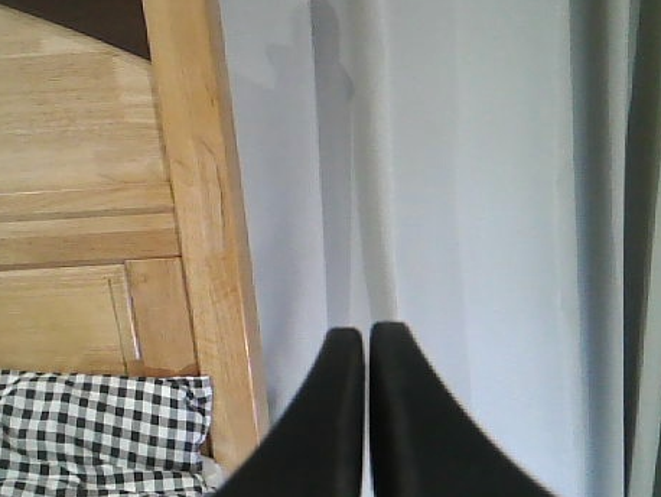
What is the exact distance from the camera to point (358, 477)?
0.085 meters

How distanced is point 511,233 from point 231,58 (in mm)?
401

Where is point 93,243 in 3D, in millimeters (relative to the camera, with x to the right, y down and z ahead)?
(-261, -6, 808)

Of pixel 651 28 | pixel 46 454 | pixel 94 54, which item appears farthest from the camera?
pixel 651 28

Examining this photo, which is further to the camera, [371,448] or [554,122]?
[554,122]

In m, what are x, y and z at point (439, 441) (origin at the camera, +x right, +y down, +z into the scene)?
(0.012, 0.022, 0.083)

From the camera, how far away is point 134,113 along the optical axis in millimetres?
752

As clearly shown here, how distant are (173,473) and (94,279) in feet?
0.753

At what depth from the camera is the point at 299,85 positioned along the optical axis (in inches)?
33.93

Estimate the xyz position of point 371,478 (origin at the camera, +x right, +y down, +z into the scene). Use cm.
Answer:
(0.6, 3.3, 10.8)

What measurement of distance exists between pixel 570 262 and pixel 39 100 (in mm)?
630

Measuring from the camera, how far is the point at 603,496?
3.630ft

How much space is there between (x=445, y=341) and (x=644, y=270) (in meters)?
0.310

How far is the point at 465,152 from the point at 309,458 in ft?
2.635

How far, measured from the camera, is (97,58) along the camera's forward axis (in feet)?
2.414

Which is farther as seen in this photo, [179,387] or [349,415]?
[179,387]

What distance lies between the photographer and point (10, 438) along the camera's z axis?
0.800 m

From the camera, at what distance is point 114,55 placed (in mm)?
733

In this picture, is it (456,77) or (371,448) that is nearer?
(371,448)

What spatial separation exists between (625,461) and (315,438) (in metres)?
1.149

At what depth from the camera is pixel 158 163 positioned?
0.768 m

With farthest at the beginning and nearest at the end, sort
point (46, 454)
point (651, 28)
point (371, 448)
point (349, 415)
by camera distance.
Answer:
point (651, 28) → point (46, 454) → point (371, 448) → point (349, 415)

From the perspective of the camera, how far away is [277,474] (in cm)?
7.8
